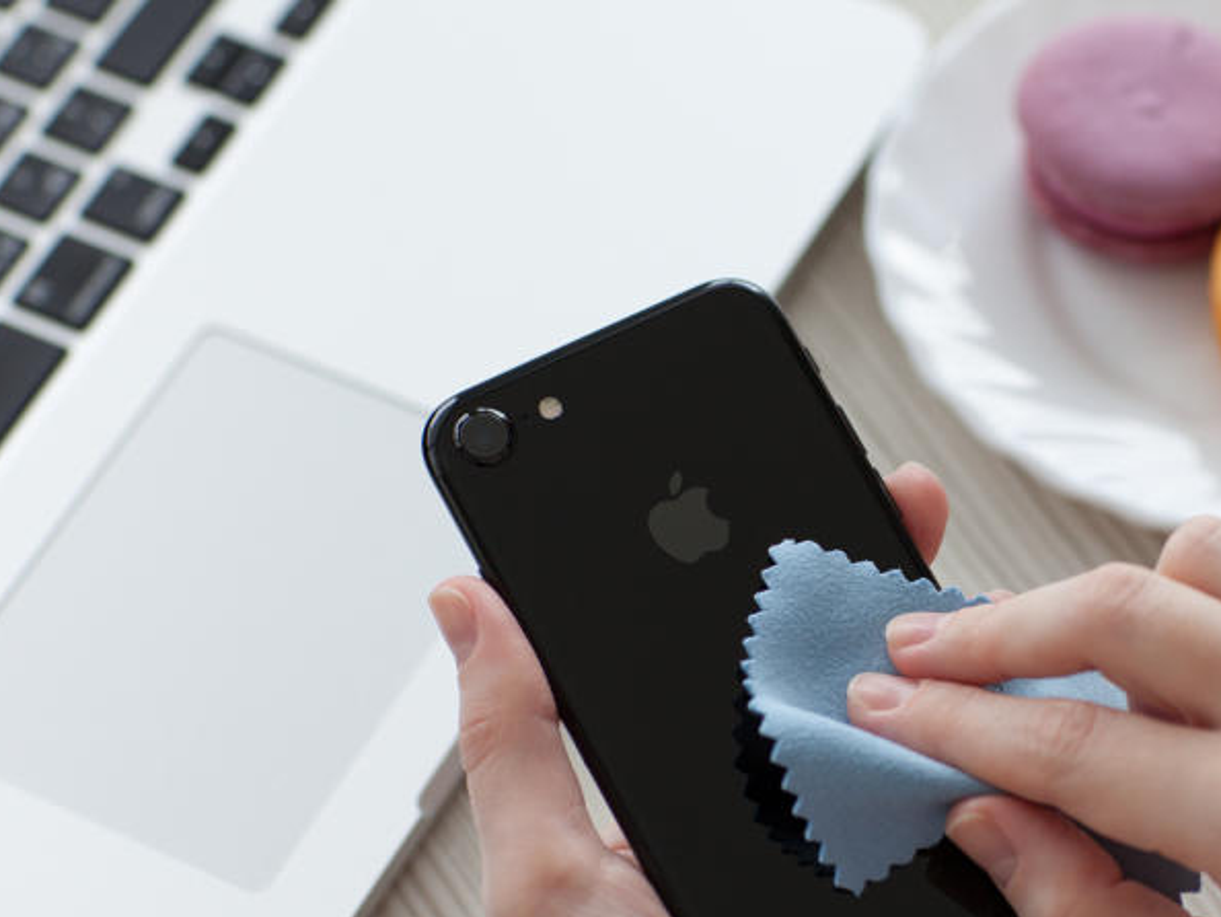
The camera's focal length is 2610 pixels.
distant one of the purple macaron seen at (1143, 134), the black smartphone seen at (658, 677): The purple macaron
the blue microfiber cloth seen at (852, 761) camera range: 15.4 in
